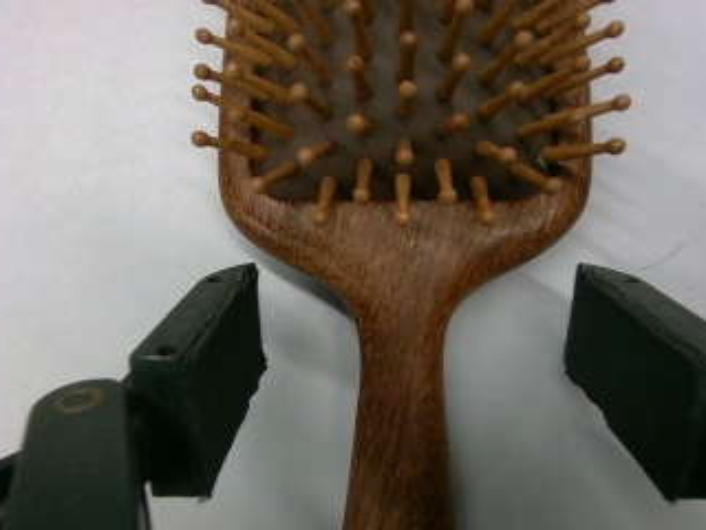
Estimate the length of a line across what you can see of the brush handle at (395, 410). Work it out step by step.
Real size ≈ 1.8 cm
Edge pixels: (358, 410), (444, 410)
Size in the image = 444 - 358 = 86 px
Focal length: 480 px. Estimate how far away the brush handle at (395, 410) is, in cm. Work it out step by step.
Depth = focal length · real size / size in the image = 480 · 1.8 / 86 = 10.0 cm
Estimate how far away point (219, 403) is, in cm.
7.3
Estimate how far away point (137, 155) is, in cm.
12.6
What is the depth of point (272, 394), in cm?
11.6
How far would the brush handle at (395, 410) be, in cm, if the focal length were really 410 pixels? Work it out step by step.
Depth = focal length · real size / size in the image = 410 · 1.8 / 86 = 8.6 cm
